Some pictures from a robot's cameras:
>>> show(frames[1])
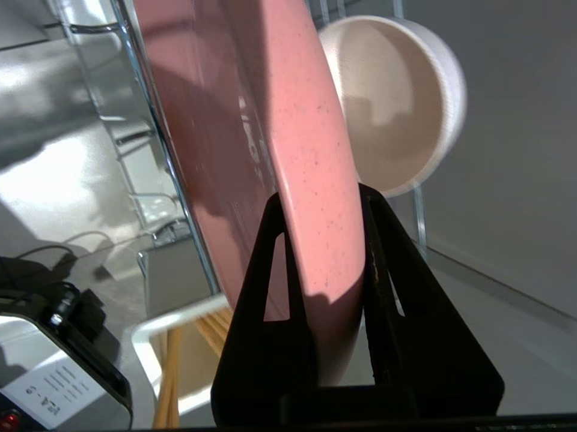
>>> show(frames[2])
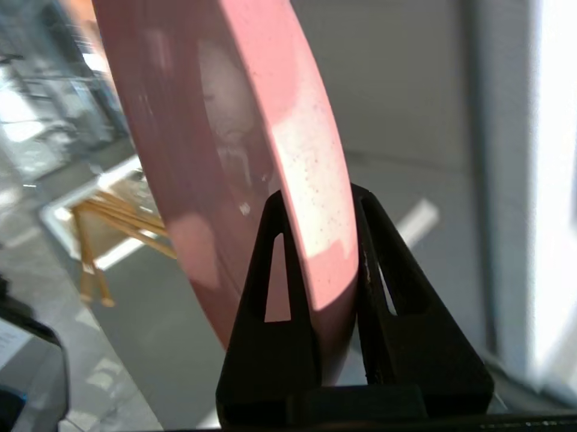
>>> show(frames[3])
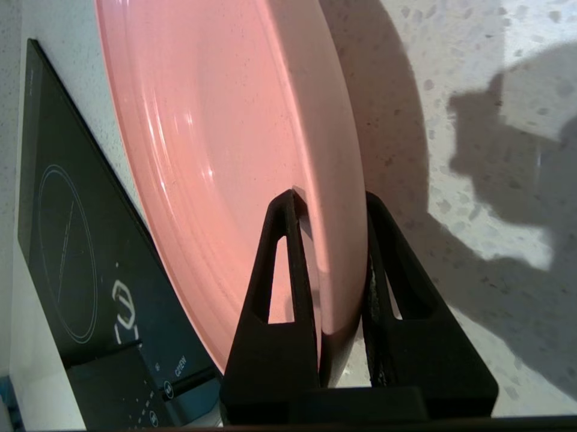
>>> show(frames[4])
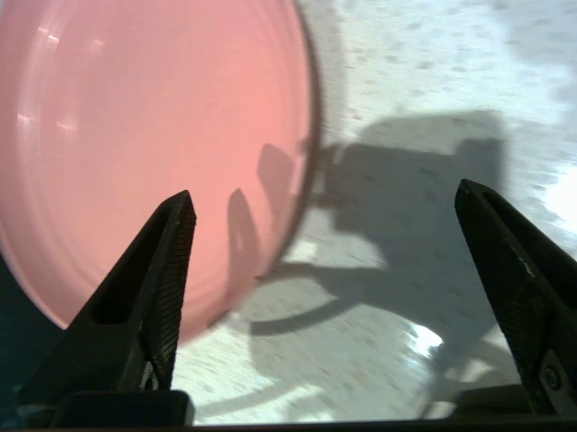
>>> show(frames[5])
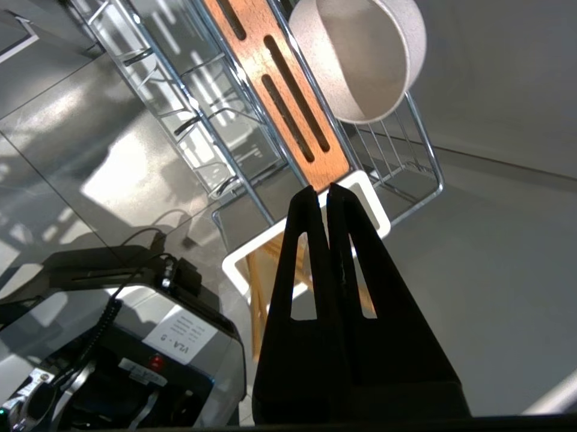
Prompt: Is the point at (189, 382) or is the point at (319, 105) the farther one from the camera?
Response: The point at (189, 382).

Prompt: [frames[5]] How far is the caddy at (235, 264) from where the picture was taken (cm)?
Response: That's 38.4 centimeters.

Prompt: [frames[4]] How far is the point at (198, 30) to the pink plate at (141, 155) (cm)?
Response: Around 7.0 centimeters, point to point.

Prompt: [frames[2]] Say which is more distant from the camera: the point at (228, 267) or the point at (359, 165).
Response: Looks like the point at (359, 165).

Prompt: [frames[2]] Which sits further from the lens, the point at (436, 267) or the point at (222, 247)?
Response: The point at (436, 267) is the farther one.

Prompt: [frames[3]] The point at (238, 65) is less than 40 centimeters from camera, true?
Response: yes

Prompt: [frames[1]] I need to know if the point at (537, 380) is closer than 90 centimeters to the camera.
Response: yes

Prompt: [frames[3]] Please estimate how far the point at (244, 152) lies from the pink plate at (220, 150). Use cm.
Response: Best guess: 2.5 centimeters.

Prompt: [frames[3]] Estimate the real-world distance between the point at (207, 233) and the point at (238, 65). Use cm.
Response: That's roughly 9.4 centimeters.

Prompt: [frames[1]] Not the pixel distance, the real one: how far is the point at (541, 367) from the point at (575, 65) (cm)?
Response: Approximately 28.3 centimeters.

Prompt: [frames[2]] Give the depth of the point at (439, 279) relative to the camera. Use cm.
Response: It's 53.8 centimeters away.

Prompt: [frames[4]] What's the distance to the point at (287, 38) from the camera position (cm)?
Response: Roughly 16.8 centimeters from the viewpoint.

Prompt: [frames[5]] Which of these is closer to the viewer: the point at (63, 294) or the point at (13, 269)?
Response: It's the point at (63, 294).

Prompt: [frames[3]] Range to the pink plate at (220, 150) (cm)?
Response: I'd say 19.9 centimeters.

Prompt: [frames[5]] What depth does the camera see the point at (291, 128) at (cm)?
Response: Its depth is about 37.5 centimeters.

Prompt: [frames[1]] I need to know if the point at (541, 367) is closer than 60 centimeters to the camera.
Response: yes

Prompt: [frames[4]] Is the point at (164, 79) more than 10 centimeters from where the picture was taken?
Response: yes

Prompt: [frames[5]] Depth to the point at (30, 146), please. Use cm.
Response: Estimated at 78.0 centimeters.

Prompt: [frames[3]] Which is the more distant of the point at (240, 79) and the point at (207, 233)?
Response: Farther: the point at (207, 233)

